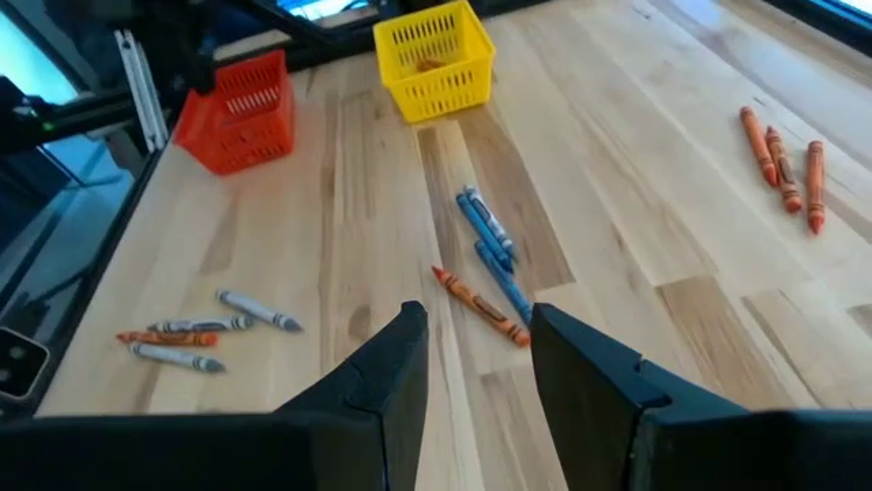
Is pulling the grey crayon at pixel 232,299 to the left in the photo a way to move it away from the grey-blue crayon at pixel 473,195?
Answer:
yes
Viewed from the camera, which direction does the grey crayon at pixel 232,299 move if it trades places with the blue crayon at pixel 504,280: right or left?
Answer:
right
